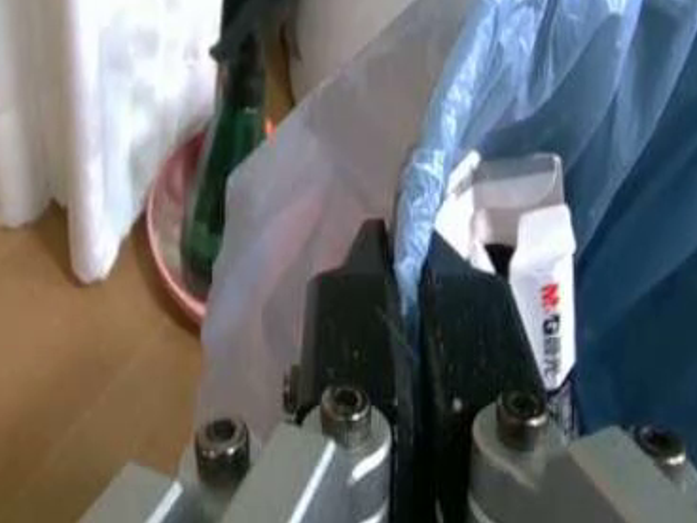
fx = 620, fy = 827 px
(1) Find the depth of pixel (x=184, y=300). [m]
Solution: It's about 0.534 meters away.
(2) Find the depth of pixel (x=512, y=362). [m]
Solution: It's about 0.098 meters away.
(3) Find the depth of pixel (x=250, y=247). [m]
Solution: It's about 0.176 meters away.
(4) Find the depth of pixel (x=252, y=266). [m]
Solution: It's about 0.172 meters away.
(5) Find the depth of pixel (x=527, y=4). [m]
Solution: It's about 0.149 meters away.
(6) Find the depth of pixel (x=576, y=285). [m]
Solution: It's about 0.245 meters away.
